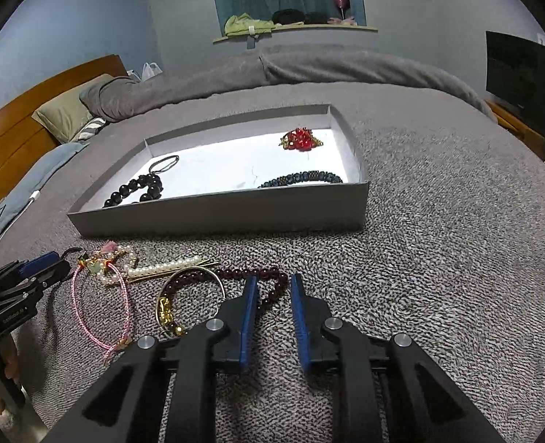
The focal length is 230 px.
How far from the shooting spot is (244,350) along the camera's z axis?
64 millimetres

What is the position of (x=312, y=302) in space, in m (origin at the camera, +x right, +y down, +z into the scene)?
(0.016, 0.033, 0.086)

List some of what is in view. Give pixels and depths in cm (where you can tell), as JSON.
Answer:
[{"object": "dark blue bracelet", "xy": [304, 177]}, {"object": "pearl hair clip", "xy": [165, 267], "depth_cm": 13.4}, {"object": "dark red bead bracelet", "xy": [270, 277]}, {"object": "grey box", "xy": [219, 218], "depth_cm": 14.5}]

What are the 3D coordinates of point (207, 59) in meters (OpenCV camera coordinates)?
(-0.676, -1.700, 1.837)

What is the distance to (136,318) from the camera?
116 millimetres

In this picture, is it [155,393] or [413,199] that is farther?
[413,199]

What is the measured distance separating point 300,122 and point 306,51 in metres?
0.574

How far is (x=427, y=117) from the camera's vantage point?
0.294m

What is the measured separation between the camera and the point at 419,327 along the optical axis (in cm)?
8.9

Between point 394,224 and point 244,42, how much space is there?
93.90 inches

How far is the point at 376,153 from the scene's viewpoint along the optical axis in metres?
0.209

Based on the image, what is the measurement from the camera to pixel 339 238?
137 millimetres

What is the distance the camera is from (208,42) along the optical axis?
5.581 ft

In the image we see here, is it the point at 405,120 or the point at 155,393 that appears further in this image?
the point at 405,120

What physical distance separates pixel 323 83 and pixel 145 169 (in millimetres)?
538

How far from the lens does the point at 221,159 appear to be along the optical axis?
0.255 metres

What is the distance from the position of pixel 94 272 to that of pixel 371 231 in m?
0.215

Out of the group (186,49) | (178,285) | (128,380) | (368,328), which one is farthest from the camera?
(186,49)
